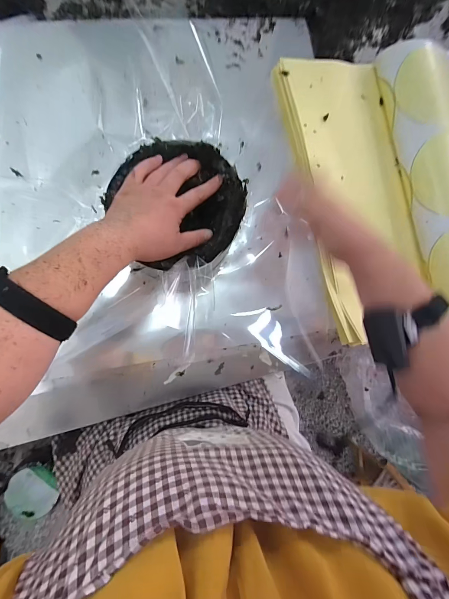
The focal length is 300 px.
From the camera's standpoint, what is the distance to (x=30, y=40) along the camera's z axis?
46.5cm

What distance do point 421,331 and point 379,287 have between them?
0.06 m

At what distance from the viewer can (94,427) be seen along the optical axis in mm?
464

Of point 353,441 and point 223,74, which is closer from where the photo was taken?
point 223,74

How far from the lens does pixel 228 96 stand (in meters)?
0.51

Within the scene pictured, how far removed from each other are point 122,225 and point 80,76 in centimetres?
33.8

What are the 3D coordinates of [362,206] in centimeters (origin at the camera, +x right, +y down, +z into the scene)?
(23.9, -16.2, 51.5)

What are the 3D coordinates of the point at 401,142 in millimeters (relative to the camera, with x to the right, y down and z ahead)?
(317, -281, 532)

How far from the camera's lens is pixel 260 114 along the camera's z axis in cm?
50.8

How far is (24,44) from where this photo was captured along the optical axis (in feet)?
1.52

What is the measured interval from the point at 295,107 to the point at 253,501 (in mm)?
554

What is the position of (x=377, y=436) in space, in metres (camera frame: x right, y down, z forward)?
(0.555, 0.495, 1.073)

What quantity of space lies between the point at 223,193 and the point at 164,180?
0.08 m

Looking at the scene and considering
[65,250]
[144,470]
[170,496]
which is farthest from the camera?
[65,250]

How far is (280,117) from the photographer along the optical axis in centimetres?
50.5

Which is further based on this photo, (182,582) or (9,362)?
(9,362)

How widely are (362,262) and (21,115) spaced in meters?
0.53

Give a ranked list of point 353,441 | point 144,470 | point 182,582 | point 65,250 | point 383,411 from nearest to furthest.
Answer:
1. point 182,582
2. point 144,470
3. point 65,250
4. point 383,411
5. point 353,441

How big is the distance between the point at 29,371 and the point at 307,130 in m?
0.52

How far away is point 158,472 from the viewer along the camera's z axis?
21.0 centimetres

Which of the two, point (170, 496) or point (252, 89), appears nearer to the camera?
point (170, 496)

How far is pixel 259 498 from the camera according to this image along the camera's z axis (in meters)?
0.20

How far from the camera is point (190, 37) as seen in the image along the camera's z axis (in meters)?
0.51
